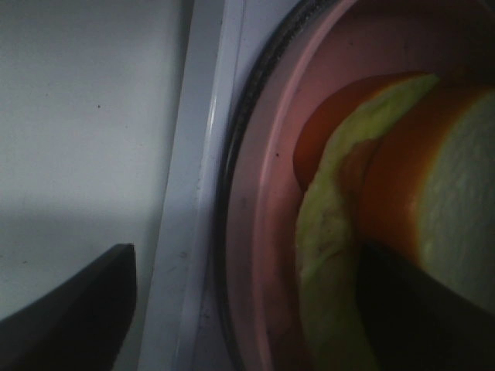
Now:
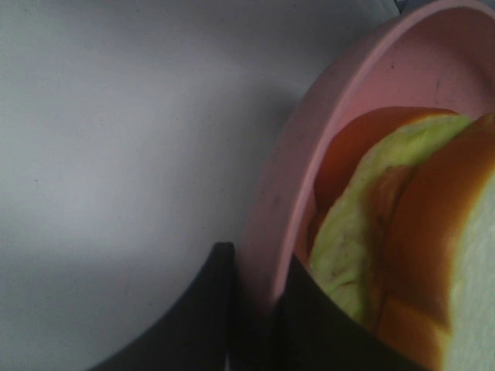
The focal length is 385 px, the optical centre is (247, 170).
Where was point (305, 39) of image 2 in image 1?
out of view
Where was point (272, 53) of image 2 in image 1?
[25, 33]
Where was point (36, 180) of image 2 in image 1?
out of view
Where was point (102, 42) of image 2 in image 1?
out of view
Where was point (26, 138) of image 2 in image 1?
out of view
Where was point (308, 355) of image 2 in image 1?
on the gripper
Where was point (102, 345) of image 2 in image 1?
out of view
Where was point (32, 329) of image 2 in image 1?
out of view
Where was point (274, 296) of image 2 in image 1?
on the gripper
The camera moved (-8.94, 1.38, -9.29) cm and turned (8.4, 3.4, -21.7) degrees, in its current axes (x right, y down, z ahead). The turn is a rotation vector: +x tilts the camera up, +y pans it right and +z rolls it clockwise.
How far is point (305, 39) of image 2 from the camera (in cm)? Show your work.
Match in image 1: out of view, so can't triangulate
Estimated depth ≈ 26.3 cm
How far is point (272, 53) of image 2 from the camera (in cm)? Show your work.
Match in image 1: (25, 33)
Lens distortion: small
With the camera's turn undone = (25, 33) rotated by (-8.4, -3.4, 21.7) degrees = (63, 16)
Shift in x = 63 − 272 = -209 px
Pixels from centre = 63 − 247 = -184 px
Depth = (focal length × move right − pixels from centre × move ahead) ÷ shift = (385 × (-8.94) − (-184) × (-9.29)) ÷ (-209) = (-3441.9 − 1709.36) ÷ (-209) = -5151.26 ÷ (-209) = 24.6 cm
